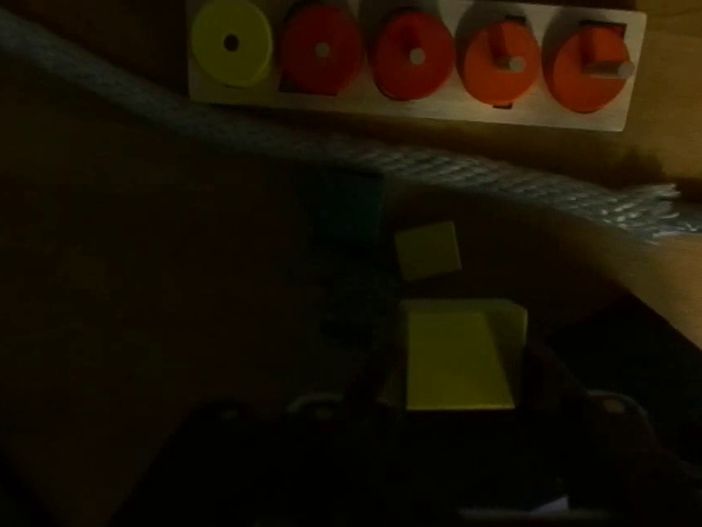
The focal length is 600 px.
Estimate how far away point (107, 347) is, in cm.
35.8
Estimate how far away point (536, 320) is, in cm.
34.5
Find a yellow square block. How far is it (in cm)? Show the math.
Position in the image: (459, 358)
Opposite edges: (404, 354), (522, 354)
Apparent size = 522 - 404 = 118 px
True size ≈ 3.1 cm
Depth = focal length * true size / apparent size = 600 * 3.1 / 118 = 15.8 cm
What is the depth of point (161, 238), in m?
0.33
